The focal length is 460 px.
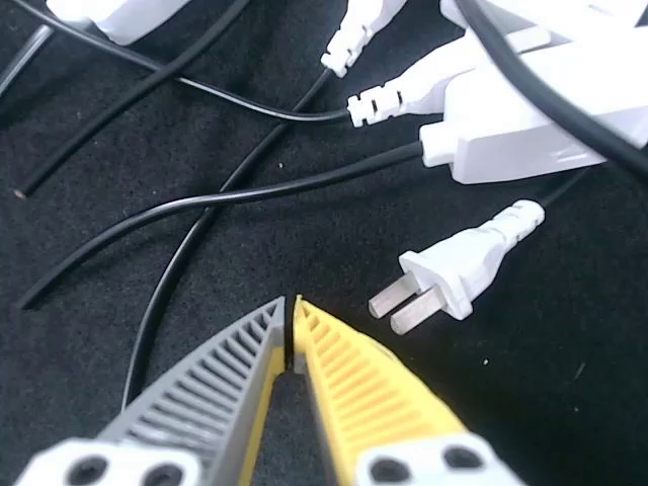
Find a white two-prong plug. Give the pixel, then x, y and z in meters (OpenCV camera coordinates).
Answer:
(451, 274), at (0.034, 0.009, 0.113)

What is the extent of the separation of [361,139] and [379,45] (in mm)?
29

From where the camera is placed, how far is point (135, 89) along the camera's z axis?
0.457 ft

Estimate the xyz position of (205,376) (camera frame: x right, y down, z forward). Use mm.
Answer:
(-22, 28, 95)

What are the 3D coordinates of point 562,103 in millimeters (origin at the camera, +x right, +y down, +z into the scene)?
(51, -28, 95)

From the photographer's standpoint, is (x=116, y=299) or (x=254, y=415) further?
(x=116, y=299)

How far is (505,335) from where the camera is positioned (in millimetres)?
129

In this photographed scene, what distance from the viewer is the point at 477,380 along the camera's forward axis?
129 millimetres

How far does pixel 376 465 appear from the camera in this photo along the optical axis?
0.236 ft

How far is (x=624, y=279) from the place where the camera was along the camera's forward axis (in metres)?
0.128

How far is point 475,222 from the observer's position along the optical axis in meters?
0.132

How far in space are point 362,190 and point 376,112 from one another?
0.022m

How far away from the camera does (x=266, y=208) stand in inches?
5.45

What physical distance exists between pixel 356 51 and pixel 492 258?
0.070 meters

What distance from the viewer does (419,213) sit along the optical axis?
13.4 cm

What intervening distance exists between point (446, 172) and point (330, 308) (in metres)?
0.052

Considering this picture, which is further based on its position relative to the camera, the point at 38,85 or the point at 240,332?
the point at 38,85
